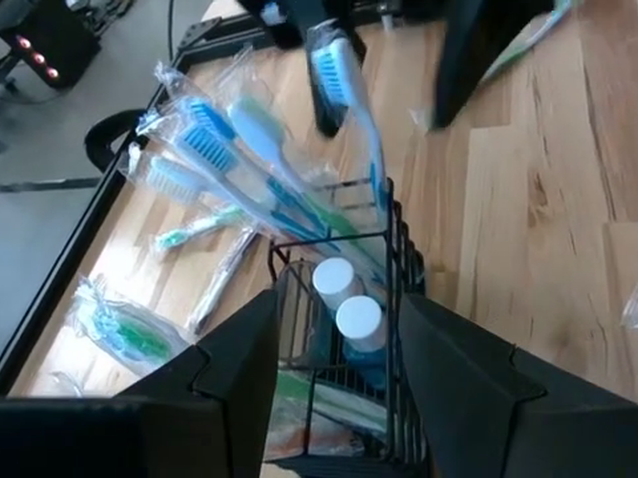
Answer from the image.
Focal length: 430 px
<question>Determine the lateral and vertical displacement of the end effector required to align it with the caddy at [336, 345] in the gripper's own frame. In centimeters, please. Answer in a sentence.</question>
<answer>In the gripper's own frame, pointing the fingers straight at the caddy at [336, 345] calls for a shift of 0.9 centimeters to the right and 7.2 centimeters down.</answer>
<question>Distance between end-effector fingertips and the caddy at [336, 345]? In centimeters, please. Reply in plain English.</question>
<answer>Straight-line range from the fingertips to the caddy at [336, 345]: 12.1 centimeters.</answer>
